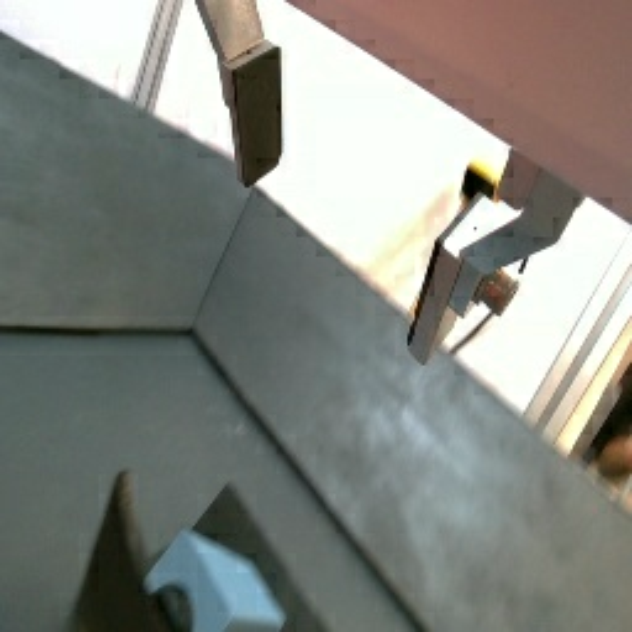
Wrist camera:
ok so pixel (223, 302) and pixel (371, 270), which one is further away from the camera in this shot
Answer in a sentence.
Answer: Between pixel (223, 302) and pixel (371, 270), the more distant from the lens is pixel (371, 270).
depth from camera for pixel (275, 314)
(in inches) Tell me briefly.
Answer: Along the camera's viewing axis, pixel (275, 314) is 19.6 in out.
Between pixel (371, 270) and pixel (191, 208), how far is it? (in inches) Tell me briefly.
Answer: Pixel (191, 208) and pixel (371, 270) sit about 11.2 in from each other.
For this image, determine the depth of pixel (248, 364). (in inches) Tell me briefly.
Answer: The camera is separated from pixel (248, 364) by 18.3 in.
Could you estimate how far pixel (630, 302) is from the camera? (in inches) Answer in a sentence.
Answer: As far as I can tell, pixel (630, 302) is 17.1 in from the camera.
From the camera's point of view, is pixel (309, 206) more than 10 in away?
Answer: yes
Tell me the distance from the viewpoint to pixel (191, 208). (in inches) Tell me briefly.
Answer: The z-distance from the camera to pixel (191, 208) is 20.2 in.
